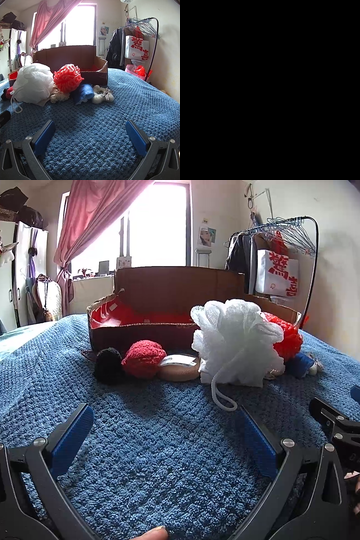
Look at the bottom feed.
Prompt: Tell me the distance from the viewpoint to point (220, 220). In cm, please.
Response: 154.5 cm

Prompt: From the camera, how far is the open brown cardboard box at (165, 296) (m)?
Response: 0.443 m

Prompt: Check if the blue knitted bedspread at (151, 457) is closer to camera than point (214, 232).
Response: Yes

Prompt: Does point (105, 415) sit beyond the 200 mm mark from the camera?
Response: No

